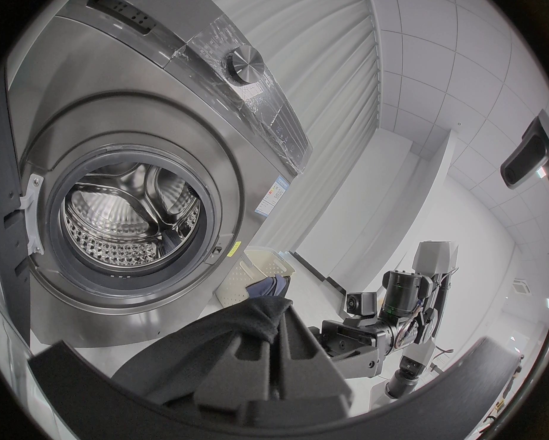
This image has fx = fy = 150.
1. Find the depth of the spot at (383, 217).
Close to 7.1 ft.
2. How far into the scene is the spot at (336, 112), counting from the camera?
Around 4.0 ft.
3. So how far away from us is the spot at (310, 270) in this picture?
Close to 8.2 ft.
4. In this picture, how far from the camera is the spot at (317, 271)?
Looks like 8.1 ft.
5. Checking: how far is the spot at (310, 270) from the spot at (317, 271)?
They're about 0.4 ft apart.
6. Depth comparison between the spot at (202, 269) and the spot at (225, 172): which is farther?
The spot at (202, 269), by depth.
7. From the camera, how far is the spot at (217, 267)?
1.4 ft, roughly.
